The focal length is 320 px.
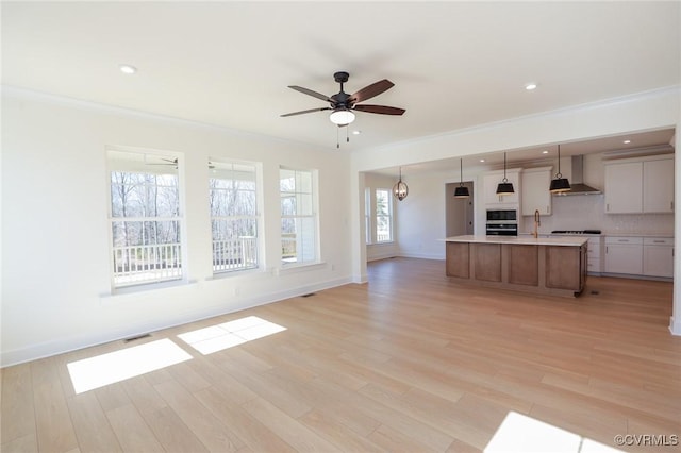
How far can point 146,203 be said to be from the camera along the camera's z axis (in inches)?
166

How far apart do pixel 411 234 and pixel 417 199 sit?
1.15m

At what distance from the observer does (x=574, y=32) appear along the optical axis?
2.40m

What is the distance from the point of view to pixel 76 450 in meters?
1.97

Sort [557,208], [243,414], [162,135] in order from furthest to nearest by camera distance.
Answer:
[557,208], [162,135], [243,414]

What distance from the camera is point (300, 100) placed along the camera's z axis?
3656 millimetres

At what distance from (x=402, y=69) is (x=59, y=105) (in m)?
3.56

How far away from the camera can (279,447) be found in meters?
1.96

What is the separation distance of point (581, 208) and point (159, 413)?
8.54 meters

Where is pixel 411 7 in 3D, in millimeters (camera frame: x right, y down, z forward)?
(454, -1402, 2084)

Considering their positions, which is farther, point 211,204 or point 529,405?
point 211,204

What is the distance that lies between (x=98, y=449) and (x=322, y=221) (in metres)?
4.59

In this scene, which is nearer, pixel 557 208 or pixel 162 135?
pixel 162 135

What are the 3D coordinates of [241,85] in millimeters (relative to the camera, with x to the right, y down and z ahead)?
(-991, -1404, 3236)

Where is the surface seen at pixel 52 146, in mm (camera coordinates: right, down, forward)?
(-2998, -837, 3385)

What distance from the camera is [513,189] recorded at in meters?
6.96

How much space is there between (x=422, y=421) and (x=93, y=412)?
7.70 feet

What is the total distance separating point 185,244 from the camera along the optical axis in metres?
4.39

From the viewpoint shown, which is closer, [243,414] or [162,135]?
[243,414]

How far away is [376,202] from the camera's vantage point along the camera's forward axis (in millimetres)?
10086

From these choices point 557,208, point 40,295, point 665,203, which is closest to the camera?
point 40,295

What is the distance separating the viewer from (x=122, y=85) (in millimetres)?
3182

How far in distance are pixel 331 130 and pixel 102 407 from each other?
13.5 ft
